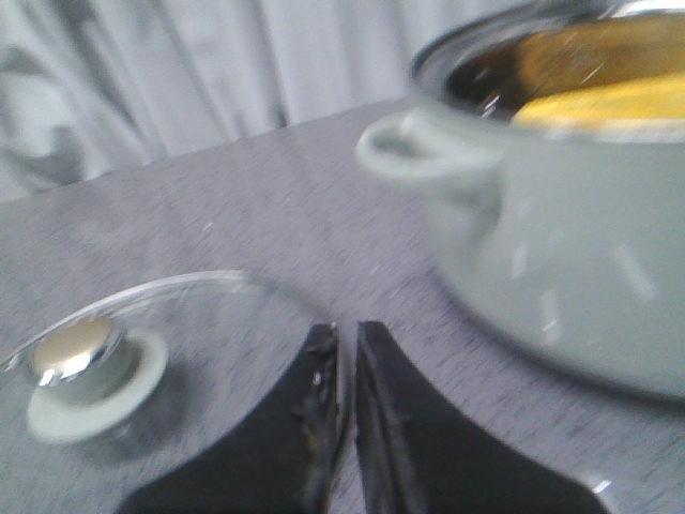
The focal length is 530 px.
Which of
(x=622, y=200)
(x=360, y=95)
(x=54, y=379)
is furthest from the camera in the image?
(x=360, y=95)

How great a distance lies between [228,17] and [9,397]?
1.387ft

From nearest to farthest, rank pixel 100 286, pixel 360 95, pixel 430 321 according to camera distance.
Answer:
pixel 430 321, pixel 100 286, pixel 360 95

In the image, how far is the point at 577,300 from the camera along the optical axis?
199mm

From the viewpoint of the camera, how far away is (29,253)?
0.50 m

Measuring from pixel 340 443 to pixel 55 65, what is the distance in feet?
1.71

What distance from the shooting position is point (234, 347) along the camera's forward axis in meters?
0.32

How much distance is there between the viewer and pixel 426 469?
60 millimetres

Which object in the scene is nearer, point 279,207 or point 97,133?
point 279,207

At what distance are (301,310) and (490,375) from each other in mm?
127

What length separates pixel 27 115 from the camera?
1.916 ft

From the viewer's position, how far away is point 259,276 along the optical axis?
1.254ft

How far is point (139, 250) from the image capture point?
0.46 m

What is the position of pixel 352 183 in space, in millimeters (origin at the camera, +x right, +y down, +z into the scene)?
(9, -47, 480)

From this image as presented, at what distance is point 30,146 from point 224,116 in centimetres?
21.3

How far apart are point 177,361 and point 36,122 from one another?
40.4 cm

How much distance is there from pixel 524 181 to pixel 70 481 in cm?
25.8

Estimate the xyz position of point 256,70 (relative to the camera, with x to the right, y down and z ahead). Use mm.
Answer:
(-100, -190, 607)

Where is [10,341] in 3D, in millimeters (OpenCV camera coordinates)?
(-239, 75, 382)

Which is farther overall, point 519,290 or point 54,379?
point 54,379

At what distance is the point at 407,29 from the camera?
2.026 feet

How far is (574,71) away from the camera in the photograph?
0.34 meters

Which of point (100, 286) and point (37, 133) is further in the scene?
point (37, 133)
